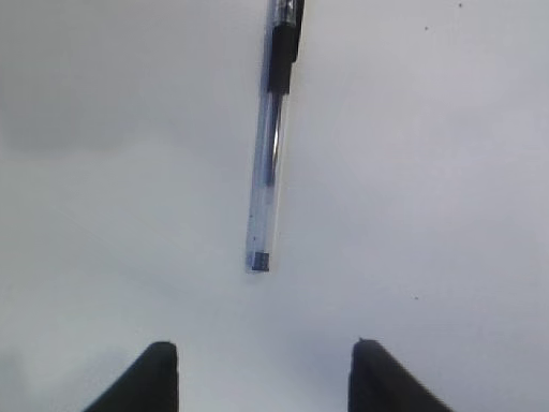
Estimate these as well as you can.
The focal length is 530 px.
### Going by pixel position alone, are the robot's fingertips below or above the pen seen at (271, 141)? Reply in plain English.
The robot's fingertips appear below the pen seen at (271, 141) in the photo.

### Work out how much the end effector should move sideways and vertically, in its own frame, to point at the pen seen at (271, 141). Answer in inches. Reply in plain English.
Move 0.2 inches right and 1.1 inches up.

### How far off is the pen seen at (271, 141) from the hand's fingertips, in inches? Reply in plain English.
The gap is 5.8 inches.

